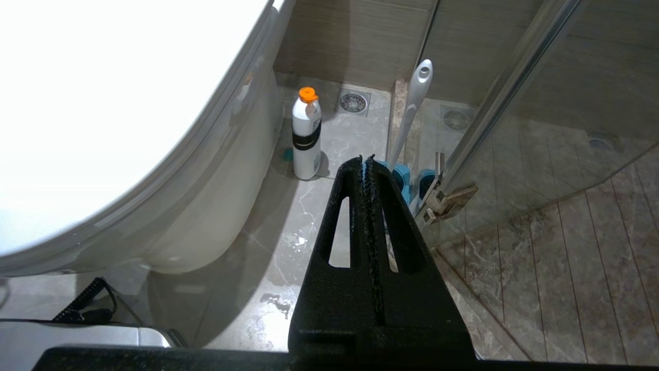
the orange cap near (308,94) depth = 58.7 cm
camera distance the point at (518,247) minus the point at (220,177) = 13.0 cm
distance camera to the point at (159,93) = 35.9 cm
